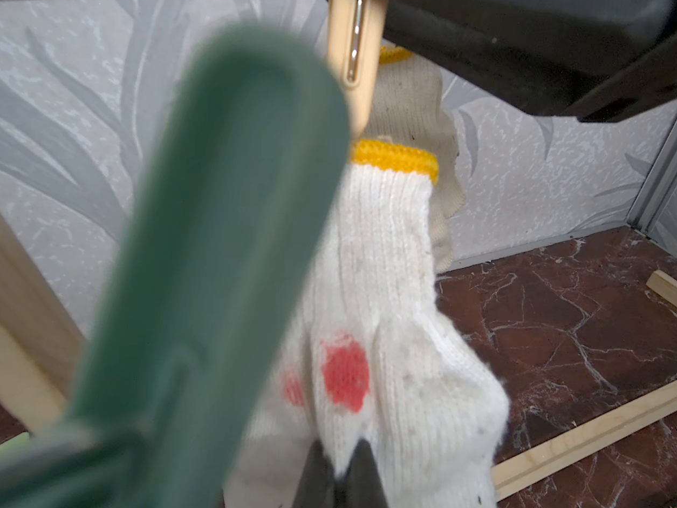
Which sits closer to the camera, point <530, 187> or the beige peg at <354, 43>, in this frame? Use a full sentence.
Of point <530, 187> and the beige peg at <354, 43>, the lower depth value goes to the beige peg at <354, 43>.
Which sits closer to the camera, point <635, 173> or point <570, 489>, in this frame? Use a full sentence.
Of point <635, 173> and point <570, 489>, the lower depth value goes to point <570, 489>.
Which sits closer to the camera, point <644, 381> or point <308, 492>, in this frame? Use a full sentence.
Of point <644, 381> and point <308, 492>, the lower depth value goes to point <308, 492>.
Which sits closer to the camera, point <417, 161> or point <585, 33>, in this frame? Use a full sentence.
Of point <417, 161> and point <585, 33>, the lower depth value goes to point <585, 33>.
how far between point <570, 489> and the beige peg at <354, 43>
(in m) Use a full sentence.
Measured point to point, point <570, 489> and the beige peg at <354, 43> are 0.403 meters apart.
How far is point <417, 161> to point <308, 492>? (in m) Use a full sentence.
The segment joining point <417, 161> and point <308, 492> has a length of 0.080 meters.
